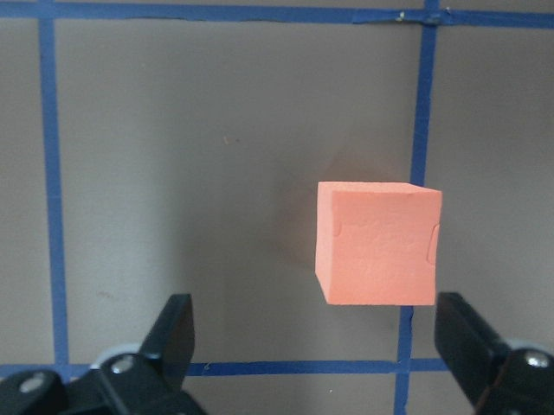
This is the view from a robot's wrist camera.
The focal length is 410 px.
Can you tell me how I should move the hand, sideways, vertically and forward or back, to get to the block?

3.7 cm right, then 1.4 cm up, then 6.2 cm forward

